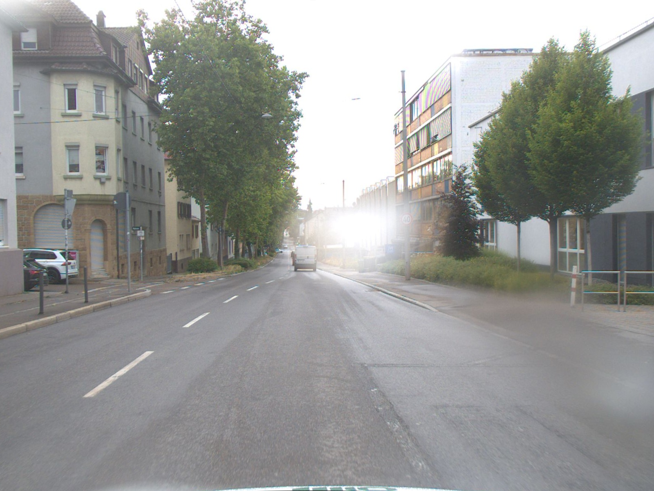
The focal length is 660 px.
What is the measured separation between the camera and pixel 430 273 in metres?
28.7

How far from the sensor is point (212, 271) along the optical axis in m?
40.4

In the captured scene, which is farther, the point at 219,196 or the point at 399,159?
the point at 399,159

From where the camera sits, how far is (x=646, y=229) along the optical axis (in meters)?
24.3

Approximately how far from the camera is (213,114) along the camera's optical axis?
36.0m

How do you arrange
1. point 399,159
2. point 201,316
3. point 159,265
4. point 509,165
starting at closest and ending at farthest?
point 201,316
point 509,165
point 159,265
point 399,159

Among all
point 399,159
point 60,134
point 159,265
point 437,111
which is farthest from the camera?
point 399,159

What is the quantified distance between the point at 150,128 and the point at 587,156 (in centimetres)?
3716

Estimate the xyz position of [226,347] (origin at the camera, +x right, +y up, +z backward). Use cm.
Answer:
(-152, -147, -994)

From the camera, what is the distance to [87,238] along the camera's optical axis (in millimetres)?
36386

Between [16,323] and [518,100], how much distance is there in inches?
677

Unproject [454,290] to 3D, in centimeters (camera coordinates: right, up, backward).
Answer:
(427, -144, -2221)

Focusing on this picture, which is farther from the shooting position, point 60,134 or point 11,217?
point 60,134

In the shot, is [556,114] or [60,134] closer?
[556,114]

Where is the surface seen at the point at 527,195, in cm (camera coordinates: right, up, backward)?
(681, 161, -2262)

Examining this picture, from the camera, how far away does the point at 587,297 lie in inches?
729

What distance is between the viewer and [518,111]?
22.6 metres

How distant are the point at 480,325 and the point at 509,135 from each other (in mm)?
10588

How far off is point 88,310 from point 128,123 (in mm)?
28159

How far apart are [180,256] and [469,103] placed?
2912 cm

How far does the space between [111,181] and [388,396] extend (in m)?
32.9

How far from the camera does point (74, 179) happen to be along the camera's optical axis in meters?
35.8

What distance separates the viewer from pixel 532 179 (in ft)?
76.4
